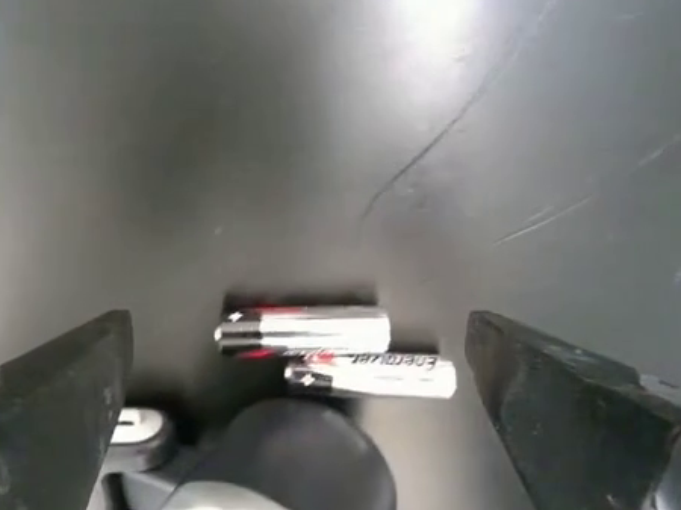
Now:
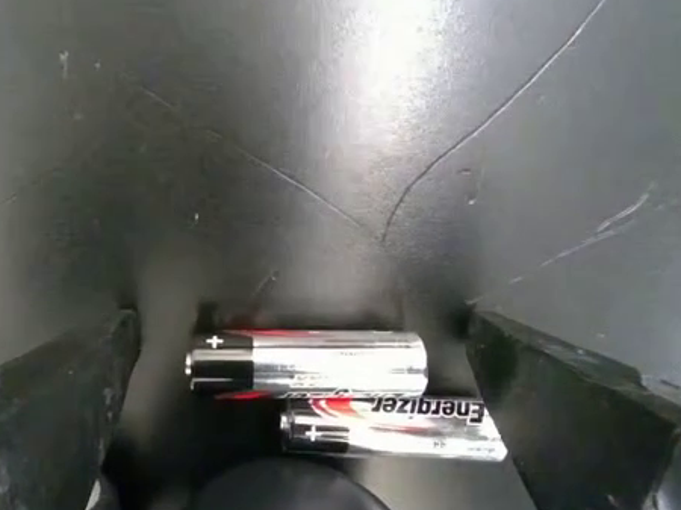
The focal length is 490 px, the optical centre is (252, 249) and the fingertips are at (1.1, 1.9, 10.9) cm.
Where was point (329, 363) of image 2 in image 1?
[317, 331]
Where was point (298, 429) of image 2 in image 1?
[297, 376]
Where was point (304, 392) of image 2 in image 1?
[300, 351]
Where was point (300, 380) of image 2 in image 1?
[296, 343]
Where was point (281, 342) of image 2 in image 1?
[282, 316]
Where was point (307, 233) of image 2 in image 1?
[301, 236]
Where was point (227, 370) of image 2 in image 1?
[245, 337]
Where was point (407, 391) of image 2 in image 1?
[374, 348]
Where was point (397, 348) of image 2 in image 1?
[367, 318]
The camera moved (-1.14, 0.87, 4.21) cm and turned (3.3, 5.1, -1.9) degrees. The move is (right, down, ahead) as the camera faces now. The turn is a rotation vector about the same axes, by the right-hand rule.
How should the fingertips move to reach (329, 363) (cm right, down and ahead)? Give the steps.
Match in image 1: (317, 331)
Lens distortion: small
With the camera's turn undone = (317, 331) rotated by (-3.3, -5.1, 1.9) degrees = (270, 361)
Parallax in x = 270 - 329 = -59 px
Pixels from centre = 270 - 252 = 18 px
Depth = (focal length × move right - pixels from centre × move ahead) / parallax = (490 × (-1.14) - 18 × 4.21) / (-59) = (-558.6 - 75.78) / (-59) = -634.38 / (-59) = 10.8 cm
Right of the camera = (x - centre x) × depth / focal length = (329 - 252) × 10.8 / 490 = 1.7 cm
Down from the camera = (y - centre y) × depth / focal length = (363 - 249) × 10.8 / 490 = 2.5 cm
From the fingertips = (right, down, depth) - fingertips = (1.7, 2.5, 10.8) - (1.1, 1.9, 10.9) = (0.6, 0.6, -0.1) cm
Between the fingers? yes
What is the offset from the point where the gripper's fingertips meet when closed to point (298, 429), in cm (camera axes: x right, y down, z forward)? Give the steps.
Match in image 1: (297, 376)
Lens distortion: small
With the camera's turn undone = (297, 376) rotated by (-3.3, -5.1, 1.9) degrees = (249, 407)
Parallax in x = 249 - 298 = -49 px
Pixels from centre = 249 - 252 = -3 px
Depth = (focal length × move right - pixels from centre × move ahead) / parallax = (490 × (-1.14) - (-3) × 4.21) / (-49) = (-558.6 - (-12.63)) / (-49) = -545.97 / (-49) = 11.1 cm
Right of the camera = (x - centre x) × depth / focal length = (298 - 252) × 11.1 / 490 = 1.0 cm
Down from the camera = (y - centre y) × depth / focal length = (429 - 249) × 11.1 / 490 = 4.1 cm
From the fingertips = (right, down, depth) - fingertips = (1.0, 4.1, 11.1) - (1.1, 1.9, 10.9) = (-0.1, 2.2, 0.2) cm
Between the fingers? no
